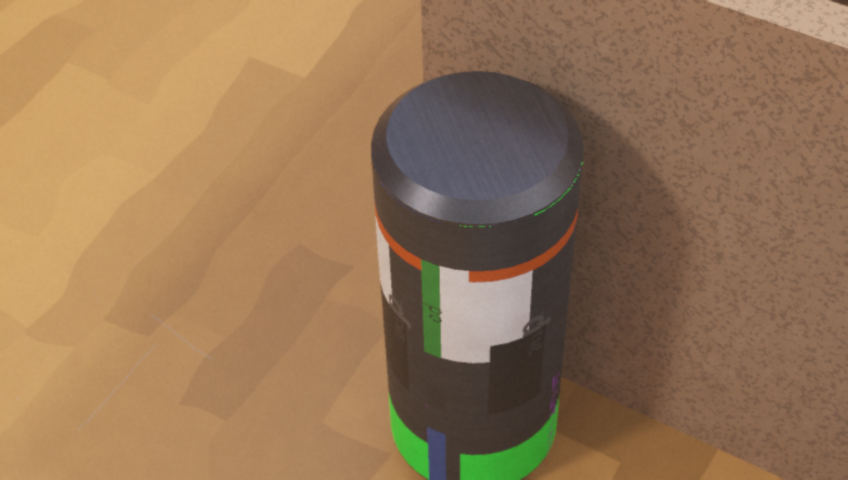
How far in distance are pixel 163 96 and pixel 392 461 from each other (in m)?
0.194

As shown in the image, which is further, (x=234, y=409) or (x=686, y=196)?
(x=234, y=409)

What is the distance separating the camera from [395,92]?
535 mm

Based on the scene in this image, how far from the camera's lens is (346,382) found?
1.460ft

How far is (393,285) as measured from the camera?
1.159ft

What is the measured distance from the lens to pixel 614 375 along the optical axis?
16.84 inches

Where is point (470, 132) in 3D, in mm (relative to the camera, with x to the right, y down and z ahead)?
(12, -27, 331)

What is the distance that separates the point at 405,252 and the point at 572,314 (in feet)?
0.322

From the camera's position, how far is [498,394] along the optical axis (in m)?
0.373

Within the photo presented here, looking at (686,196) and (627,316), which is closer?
(686,196)

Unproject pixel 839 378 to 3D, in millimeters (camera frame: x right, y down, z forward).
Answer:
(115, 38, 371)

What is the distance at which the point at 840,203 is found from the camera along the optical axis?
32.7 centimetres

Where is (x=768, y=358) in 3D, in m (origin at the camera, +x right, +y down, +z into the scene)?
(0.098, 0.034, 0.382)

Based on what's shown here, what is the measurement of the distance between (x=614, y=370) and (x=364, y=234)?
0.111 meters

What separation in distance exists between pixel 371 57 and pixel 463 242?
9.49 inches

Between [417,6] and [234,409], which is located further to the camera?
[417,6]

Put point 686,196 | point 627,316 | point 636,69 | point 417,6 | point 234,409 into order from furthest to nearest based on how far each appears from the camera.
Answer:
1. point 417,6
2. point 234,409
3. point 627,316
4. point 686,196
5. point 636,69

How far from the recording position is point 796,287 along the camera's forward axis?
35.5 centimetres

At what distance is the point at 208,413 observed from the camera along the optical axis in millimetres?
438

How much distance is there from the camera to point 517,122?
33.3 cm

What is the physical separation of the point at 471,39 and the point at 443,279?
67 mm

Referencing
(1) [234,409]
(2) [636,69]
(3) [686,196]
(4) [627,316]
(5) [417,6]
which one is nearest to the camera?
(2) [636,69]

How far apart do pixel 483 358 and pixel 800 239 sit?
0.088 meters
